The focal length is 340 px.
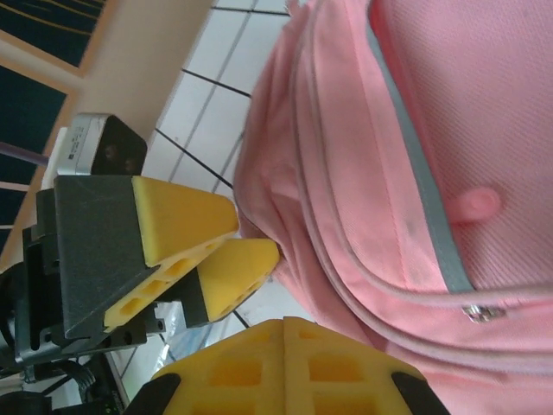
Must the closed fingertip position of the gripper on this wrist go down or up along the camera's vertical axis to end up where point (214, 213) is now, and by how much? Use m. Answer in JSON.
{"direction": "up", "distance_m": 0.034}

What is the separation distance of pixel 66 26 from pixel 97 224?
1.636ft

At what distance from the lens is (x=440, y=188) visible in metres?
0.160

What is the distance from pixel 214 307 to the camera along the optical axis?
0.218m

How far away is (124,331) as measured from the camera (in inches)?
6.69

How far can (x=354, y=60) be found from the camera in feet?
0.689

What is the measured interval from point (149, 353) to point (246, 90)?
13.40 inches

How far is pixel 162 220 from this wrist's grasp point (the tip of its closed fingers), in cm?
5.9

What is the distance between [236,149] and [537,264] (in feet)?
1.032

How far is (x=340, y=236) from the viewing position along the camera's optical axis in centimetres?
19.3

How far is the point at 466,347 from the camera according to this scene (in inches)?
6.10

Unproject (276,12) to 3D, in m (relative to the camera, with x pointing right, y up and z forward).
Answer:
(0.000, 0.236, 0.402)

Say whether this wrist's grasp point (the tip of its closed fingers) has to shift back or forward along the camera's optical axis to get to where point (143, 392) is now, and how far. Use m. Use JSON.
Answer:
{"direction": "back", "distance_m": 0.035}

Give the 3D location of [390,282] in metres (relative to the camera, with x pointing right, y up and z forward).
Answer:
(0.058, -0.036, 0.173)

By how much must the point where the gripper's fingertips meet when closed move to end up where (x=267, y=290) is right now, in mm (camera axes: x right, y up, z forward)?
(-10, -39, 223)

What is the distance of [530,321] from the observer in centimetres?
13.8

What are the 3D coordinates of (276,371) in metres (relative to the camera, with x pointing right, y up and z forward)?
(0.000, -0.030, 0.064)

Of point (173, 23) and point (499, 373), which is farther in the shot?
point (173, 23)

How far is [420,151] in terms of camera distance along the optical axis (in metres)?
0.166

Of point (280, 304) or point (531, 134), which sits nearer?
point (531, 134)

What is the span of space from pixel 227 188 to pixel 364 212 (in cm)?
22.6

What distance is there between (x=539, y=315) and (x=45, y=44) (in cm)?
60.7

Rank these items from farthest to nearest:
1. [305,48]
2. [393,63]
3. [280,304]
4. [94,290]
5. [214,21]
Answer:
1. [214,21]
2. [280,304]
3. [305,48]
4. [393,63]
5. [94,290]

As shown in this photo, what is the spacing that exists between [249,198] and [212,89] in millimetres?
254

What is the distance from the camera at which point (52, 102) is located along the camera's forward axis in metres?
0.502

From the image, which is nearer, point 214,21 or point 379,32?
point 379,32

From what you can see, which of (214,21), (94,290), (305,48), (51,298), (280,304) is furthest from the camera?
(214,21)
